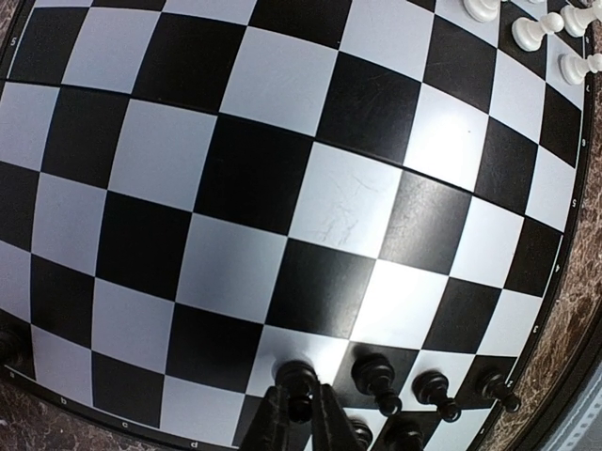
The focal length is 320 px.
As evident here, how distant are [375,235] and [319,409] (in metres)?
0.058

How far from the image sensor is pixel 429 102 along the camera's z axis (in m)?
0.101

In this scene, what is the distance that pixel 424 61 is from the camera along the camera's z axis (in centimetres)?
9.9

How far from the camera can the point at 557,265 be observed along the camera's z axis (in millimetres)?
119

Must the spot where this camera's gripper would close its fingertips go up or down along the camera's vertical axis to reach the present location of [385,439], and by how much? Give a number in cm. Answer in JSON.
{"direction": "down", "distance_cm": 4.3}

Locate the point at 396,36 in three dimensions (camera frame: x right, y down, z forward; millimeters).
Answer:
(37, -67, 97)

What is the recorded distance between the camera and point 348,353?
0.112m

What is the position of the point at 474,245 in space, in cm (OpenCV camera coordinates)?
(7.0, 0.7, 11.1)

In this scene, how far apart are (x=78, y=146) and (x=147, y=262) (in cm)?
4.8

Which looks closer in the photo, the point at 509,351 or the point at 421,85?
the point at 421,85

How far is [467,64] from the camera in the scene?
0.100 meters

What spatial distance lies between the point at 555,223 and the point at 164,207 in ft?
0.537

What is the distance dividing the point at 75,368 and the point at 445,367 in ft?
0.511

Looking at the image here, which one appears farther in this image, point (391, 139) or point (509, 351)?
point (509, 351)

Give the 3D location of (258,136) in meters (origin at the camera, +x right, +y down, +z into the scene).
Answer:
(-0.011, -0.028, 0.098)

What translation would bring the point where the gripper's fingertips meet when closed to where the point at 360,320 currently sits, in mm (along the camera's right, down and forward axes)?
(22, -20, 18)

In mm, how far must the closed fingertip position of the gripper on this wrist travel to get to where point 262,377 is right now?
23

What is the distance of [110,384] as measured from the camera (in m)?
0.106

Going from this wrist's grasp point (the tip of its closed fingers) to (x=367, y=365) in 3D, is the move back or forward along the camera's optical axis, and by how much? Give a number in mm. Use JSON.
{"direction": "forward", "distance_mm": 18}

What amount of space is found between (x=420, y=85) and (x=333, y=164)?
1.73 inches

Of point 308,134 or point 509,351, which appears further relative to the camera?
point 509,351

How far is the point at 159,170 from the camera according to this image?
97mm

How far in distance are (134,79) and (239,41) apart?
1.47 inches

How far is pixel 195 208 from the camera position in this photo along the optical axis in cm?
10.0

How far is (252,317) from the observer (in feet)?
0.349
